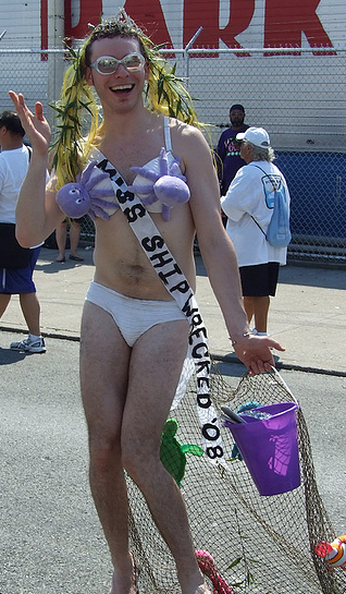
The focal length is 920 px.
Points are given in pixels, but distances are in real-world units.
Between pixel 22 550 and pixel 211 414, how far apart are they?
123 cm

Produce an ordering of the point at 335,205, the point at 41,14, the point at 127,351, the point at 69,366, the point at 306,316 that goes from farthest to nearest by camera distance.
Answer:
the point at 41,14, the point at 335,205, the point at 306,316, the point at 69,366, the point at 127,351

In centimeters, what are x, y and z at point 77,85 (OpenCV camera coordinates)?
(-37, -82, 357)

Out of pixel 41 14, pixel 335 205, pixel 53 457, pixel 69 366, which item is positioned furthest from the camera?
pixel 41 14

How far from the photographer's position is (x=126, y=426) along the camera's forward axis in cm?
324

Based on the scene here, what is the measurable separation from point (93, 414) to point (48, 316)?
631 cm

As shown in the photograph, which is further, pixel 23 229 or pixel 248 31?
pixel 248 31

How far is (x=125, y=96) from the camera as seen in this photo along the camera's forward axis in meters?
3.31

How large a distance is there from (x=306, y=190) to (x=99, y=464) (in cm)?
1019

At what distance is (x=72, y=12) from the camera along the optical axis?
15.7 meters

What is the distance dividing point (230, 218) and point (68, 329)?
6.84 feet

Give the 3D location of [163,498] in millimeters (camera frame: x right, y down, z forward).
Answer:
(-33, 717, 3255)

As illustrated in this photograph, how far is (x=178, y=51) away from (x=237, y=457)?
1004 centimetres

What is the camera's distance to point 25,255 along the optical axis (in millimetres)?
8138

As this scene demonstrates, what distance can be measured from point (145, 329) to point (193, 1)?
1203 centimetres

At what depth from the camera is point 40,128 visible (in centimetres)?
338

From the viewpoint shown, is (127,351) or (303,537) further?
(303,537)

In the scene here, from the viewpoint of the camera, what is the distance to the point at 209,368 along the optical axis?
3501mm

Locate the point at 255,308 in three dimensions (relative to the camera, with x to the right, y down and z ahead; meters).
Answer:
(0.71, 0.10, 7.95)

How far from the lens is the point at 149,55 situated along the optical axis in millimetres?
3474

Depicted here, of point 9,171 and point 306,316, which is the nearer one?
point 9,171

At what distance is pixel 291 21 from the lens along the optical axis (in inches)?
531

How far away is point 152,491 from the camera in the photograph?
10.6 feet
